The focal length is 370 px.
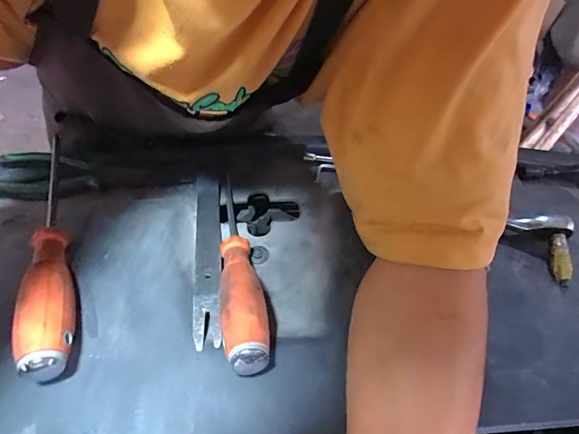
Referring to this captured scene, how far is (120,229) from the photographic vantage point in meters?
0.327

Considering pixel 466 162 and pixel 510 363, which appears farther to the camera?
pixel 510 363

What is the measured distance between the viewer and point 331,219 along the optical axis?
35.1 cm

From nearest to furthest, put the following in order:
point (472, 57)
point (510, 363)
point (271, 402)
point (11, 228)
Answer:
1. point (472, 57)
2. point (271, 402)
3. point (510, 363)
4. point (11, 228)

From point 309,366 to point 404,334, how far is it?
0.237 ft

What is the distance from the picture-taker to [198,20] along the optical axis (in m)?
0.186

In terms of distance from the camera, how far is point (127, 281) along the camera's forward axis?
289 millimetres

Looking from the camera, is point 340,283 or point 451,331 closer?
point 451,331

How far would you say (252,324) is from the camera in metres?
0.236

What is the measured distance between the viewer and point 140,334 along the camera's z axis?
263 millimetres

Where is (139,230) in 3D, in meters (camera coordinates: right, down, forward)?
(-0.130, 0.012, 0.325)

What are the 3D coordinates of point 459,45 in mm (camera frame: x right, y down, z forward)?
(85, -86, 188)

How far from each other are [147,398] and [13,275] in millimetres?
158

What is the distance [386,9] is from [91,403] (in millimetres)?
290

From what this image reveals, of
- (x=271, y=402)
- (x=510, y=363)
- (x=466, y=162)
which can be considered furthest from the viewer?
(x=510, y=363)

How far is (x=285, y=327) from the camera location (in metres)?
0.293

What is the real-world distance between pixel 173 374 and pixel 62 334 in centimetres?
7.4

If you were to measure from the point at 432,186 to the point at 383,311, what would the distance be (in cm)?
8.0

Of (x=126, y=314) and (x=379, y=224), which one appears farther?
(x=126, y=314)

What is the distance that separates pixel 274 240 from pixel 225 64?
0.169m

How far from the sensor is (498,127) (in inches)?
8.38

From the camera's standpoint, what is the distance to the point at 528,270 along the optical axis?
0.306 m

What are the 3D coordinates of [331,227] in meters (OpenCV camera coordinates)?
(0.038, 0.010, 0.343)
